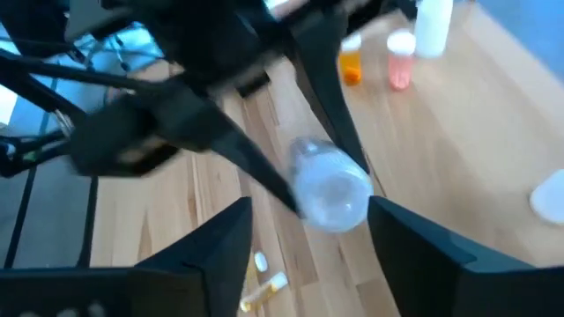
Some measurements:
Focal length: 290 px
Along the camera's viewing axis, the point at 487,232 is 236 mm out.
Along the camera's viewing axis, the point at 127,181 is 579 mm out.
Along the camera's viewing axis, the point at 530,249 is 223 mm out.
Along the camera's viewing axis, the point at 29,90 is 525 mm out.
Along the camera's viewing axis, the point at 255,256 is 428 mm out.
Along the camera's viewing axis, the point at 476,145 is 269 mm out.
